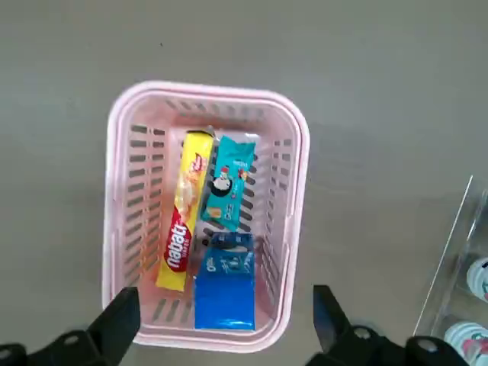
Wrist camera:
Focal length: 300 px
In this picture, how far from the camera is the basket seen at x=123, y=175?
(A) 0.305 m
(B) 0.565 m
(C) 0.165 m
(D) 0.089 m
(A)
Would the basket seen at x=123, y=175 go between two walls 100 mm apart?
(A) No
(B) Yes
(A)
